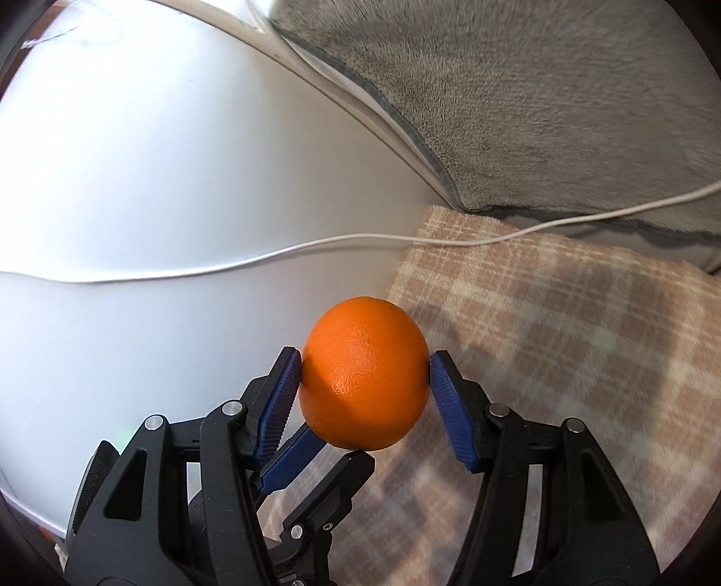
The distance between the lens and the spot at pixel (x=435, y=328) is 6.7 in.
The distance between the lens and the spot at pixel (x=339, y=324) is 4.8 in.
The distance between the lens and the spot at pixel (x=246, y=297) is 6.6 in.
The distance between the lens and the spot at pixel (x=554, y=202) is 5.0 in.
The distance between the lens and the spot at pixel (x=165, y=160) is 4.6 in.
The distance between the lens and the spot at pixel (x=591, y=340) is 3.8 in.
